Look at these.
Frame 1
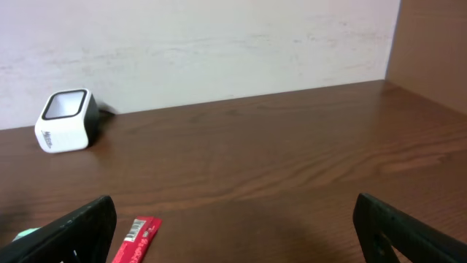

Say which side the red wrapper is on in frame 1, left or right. Left
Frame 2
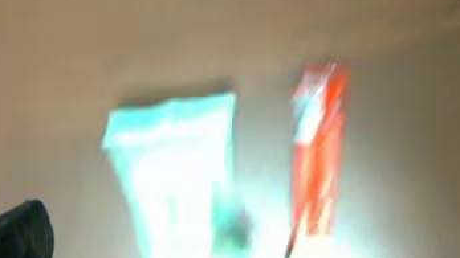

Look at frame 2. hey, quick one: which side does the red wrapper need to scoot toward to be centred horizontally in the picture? Left
